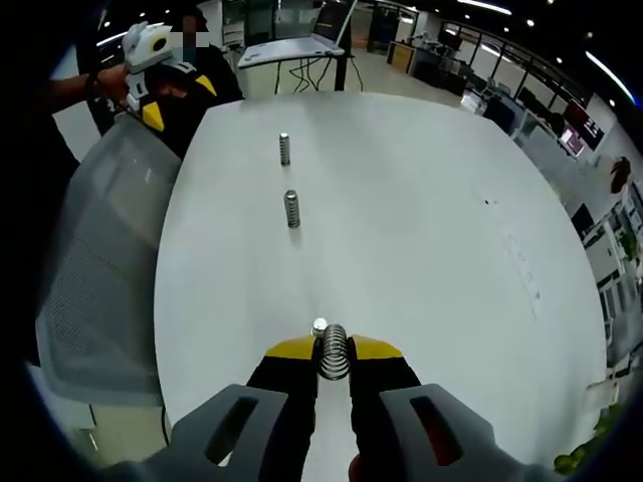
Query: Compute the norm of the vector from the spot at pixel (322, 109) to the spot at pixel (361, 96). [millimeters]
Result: 175 millimeters
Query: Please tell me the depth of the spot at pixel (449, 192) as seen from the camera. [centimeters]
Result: 33.8 centimeters
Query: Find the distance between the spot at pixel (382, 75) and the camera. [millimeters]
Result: 2989 millimeters
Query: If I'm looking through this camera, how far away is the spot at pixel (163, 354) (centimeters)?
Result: 17.2 centimeters
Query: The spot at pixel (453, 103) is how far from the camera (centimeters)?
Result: 278.8 centimeters
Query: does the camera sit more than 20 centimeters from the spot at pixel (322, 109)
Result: yep
